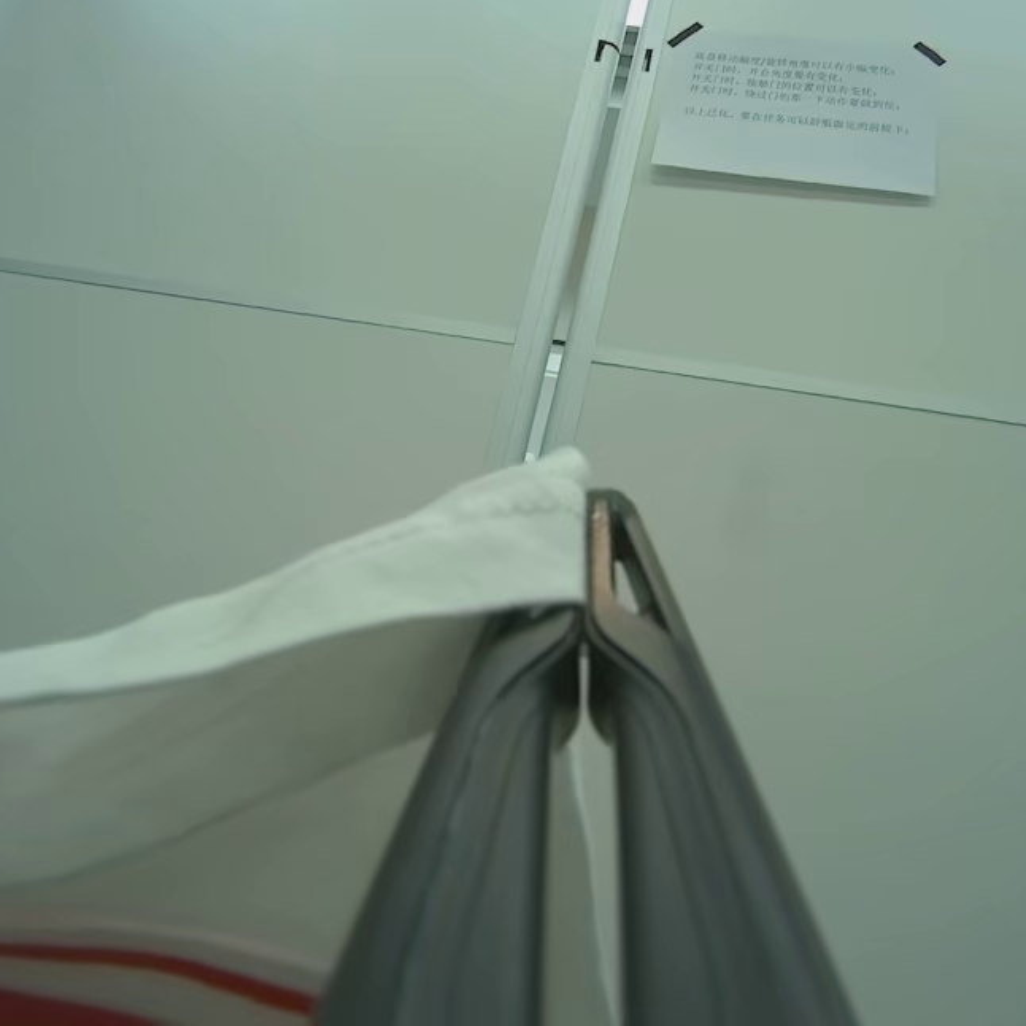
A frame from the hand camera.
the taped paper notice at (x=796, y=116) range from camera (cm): 87.5
